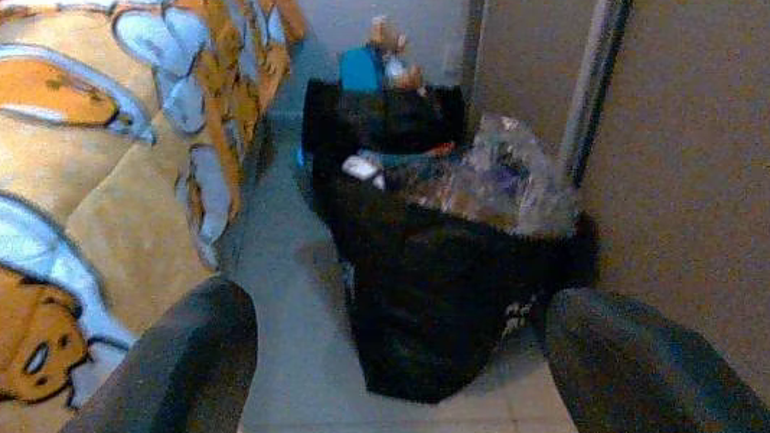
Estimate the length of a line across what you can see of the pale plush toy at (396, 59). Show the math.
Real span ~ 17.3 cm
Endpoints: (377, 16), (410, 89)
Span in the image = sqrt((410 - 377)**2 + (89 - 16)**2) = 80 px
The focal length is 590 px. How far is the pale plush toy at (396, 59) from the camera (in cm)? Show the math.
Distance = focal length * real span / span in the image = 590 * 17.3 / 80 = 127.6 cm
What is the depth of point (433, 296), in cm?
90.0
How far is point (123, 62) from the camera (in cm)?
62.9
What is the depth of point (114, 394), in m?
0.07
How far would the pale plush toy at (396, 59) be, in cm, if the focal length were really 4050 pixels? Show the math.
Distance = focal length * real span / span in the image = 4050 * 17.3 / 80 = 875.8 cm
